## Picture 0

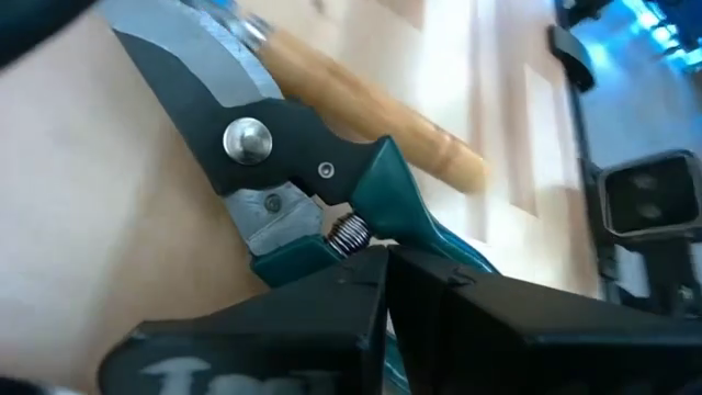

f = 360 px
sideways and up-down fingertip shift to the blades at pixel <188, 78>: Left 48 mm, up 54 mm
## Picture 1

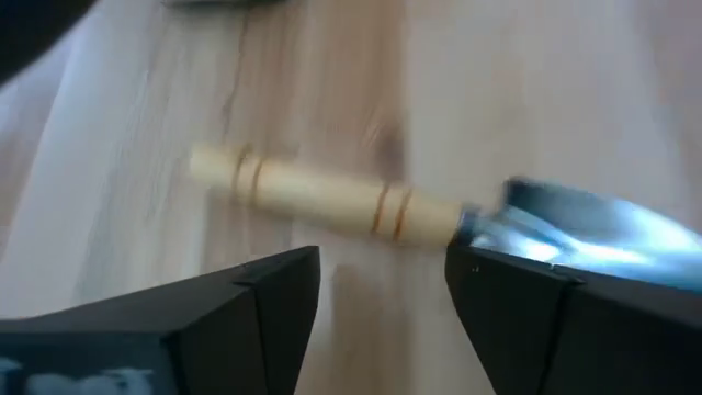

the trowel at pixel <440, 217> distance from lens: 114 mm
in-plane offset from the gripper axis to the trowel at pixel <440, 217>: Right 18 mm, up 11 mm
